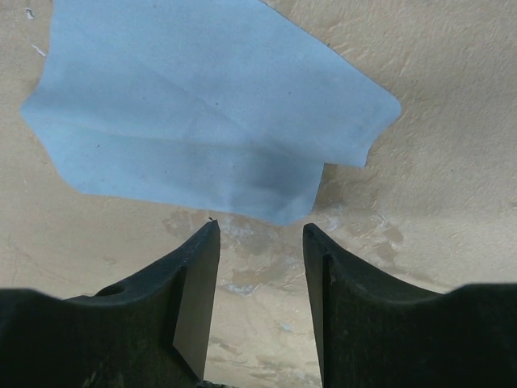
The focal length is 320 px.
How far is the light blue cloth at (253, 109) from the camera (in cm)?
13.8
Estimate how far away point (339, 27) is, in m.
0.11
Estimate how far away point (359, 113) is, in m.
0.13
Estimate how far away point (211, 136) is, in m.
0.14
